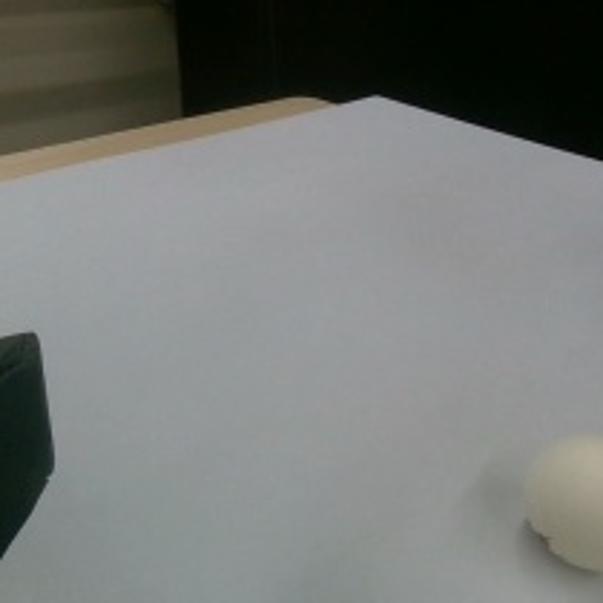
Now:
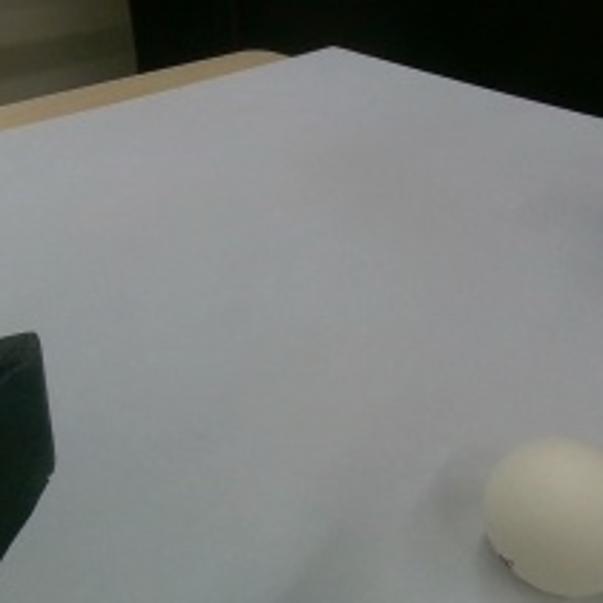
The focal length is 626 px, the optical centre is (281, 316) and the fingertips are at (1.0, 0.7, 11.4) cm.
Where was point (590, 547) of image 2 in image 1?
out of view
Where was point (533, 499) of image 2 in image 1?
[569, 484]
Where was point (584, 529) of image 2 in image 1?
out of view
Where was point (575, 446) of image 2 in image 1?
out of view
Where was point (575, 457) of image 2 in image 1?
out of view
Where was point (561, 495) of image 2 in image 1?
[593, 480]
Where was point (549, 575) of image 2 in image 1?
[583, 551]
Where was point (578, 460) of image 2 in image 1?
out of view
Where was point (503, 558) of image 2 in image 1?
[542, 536]
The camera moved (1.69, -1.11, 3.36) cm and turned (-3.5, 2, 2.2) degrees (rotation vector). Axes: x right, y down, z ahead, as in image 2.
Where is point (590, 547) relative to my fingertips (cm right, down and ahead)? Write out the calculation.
Same point in image 1: out of view, so can't triangulate
Estimated depth ≈ 15.1 cm
Right of the camera = (x - centre x) · depth / focal length = (590 - 281) · 15.1 / 626 = 7.5 cm
Down from the camera = (y - centre y) · depth / focal length = (547 - 316) · 15.1 / 626 = 5.6 cm
Offset = (right, down, depth) - fingertips = (7.5, 5.6, 15.1) - (1.0, 0.7, 11.4) = (6.5, 4.9, 3.7) cm
If I closed now, would that point be between the fingertips? no
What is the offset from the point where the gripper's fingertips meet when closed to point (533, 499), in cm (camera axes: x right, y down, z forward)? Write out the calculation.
Same point in image 1: (569, 484)
Lens distortion: small
Corrected for the turn = (569, 484) rotated by (3.5, -2, -2.2) degrees = (545, 431)
Disparity in y = 431 - 499 = -68 px
Pixels from centre = 431 - 316 = 115 px
Depth = (focal length · move down - pixels from centre · move ahead) / disparity = (626 · (-1.11) - 115 · 3.36) / (-68) = (-694.86 - 386.4) / (-68) = -1081.26 / (-68) = 15.9 cm
Right of the camera = (x - centre x) · depth / focal length = (533 - 281) · 15.9 / 626 = 6.4 cm
Down from the camera = (y - centre y) · depth / focal length = (499 - 316) · 15.9 / 626 = 4.6 cm
Offset = (right, down, depth) - fingertips = (6.4, 4.6, 15.9) - (1.0, 0.7, 11.4) = (5.4, 3.9, 4.5) cm
If I closed now, would that point be between the fingertips? no
